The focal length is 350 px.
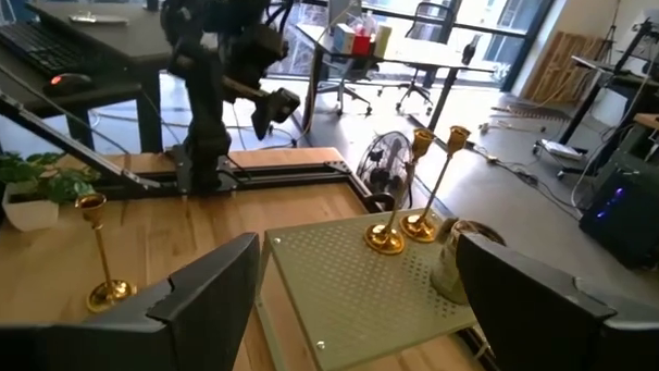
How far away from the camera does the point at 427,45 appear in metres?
3.239

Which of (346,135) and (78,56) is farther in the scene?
(346,135)

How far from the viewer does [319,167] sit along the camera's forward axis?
98.4cm

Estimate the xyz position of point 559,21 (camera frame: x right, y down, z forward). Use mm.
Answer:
(3178, -2270, 4788)

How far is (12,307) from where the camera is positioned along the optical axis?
517 millimetres

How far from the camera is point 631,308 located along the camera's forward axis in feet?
0.205

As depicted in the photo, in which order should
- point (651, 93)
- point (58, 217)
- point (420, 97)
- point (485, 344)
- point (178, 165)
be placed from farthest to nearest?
1. point (420, 97)
2. point (651, 93)
3. point (178, 165)
4. point (58, 217)
5. point (485, 344)

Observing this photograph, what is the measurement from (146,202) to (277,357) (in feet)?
1.456

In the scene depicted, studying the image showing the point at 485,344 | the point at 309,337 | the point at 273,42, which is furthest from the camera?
the point at 485,344

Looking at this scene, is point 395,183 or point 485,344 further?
point 395,183

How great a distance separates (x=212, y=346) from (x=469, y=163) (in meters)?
3.432

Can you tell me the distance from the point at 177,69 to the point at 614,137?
3808 mm

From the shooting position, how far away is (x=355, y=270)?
50.2 centimetres

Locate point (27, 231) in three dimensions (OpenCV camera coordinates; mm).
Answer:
(-543, 82, 631)

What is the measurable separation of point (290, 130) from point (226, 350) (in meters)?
3.052

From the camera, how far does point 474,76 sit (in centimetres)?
525.7

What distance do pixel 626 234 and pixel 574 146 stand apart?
1636 millimetres

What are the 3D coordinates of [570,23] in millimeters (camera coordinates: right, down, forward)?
(3372, -2269, 4849)

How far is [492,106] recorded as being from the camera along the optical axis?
476.4 cm

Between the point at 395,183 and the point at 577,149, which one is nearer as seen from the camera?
the point at 395,183

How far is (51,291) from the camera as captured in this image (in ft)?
1.802

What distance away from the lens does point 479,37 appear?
4407 millimetres

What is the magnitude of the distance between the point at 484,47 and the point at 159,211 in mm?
5412
